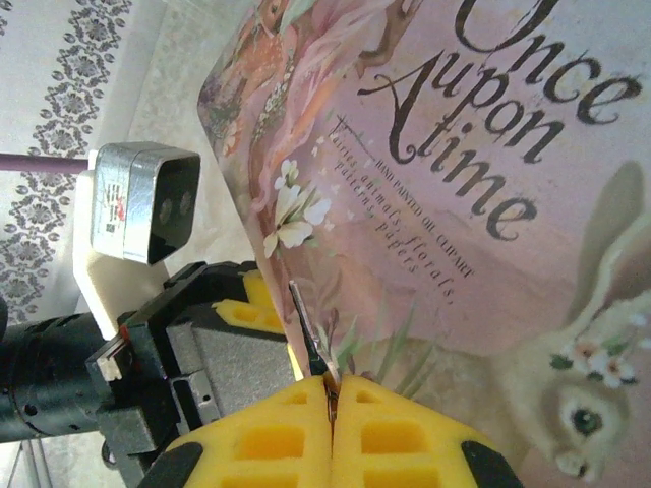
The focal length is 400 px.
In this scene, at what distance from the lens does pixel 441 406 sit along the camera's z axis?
0.085 metres

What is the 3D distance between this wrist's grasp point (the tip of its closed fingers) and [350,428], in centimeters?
2.6

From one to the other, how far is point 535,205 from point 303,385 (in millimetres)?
61

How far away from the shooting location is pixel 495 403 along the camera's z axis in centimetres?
7.8

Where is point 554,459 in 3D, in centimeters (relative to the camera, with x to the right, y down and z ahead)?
(4.0, 3.7, 6.9)

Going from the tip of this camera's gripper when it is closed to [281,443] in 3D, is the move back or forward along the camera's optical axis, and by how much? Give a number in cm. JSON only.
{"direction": "back", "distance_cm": 2.1}

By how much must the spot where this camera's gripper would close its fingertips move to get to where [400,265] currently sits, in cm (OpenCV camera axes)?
(1.8, -3.1, 0.8)

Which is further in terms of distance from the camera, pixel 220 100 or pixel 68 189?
pixel 68 189

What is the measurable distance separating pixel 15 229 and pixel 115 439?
24.12 inches

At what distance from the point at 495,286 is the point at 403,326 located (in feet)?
0.080

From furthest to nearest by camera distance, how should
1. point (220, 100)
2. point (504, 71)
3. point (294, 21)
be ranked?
point (220, 100) > point (294, 21) > point (504, 71)

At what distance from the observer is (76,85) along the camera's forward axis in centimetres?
61.0

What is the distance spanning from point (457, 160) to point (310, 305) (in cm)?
5.8

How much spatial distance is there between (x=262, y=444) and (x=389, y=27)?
0.387 feet

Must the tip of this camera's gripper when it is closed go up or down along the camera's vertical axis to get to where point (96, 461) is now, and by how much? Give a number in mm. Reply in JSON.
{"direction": "down", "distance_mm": 191}

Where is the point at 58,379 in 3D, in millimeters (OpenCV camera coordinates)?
(-111, 54, 164)

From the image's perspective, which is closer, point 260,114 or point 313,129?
point 313,129

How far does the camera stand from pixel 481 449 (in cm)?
6.1

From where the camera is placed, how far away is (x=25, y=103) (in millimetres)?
574

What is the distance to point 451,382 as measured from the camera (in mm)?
85

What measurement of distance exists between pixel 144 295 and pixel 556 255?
158mm

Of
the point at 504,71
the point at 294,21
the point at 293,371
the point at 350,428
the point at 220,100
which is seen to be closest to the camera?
the point at 350,428

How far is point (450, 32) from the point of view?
10.5cm

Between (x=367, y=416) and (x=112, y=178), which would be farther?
(x=112, y=178)

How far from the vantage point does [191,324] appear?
14.1 centimetres

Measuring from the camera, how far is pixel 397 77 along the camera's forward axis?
11.5 centimetres

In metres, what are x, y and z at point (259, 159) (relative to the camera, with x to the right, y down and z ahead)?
(-0.026, -0.035, 0.156)
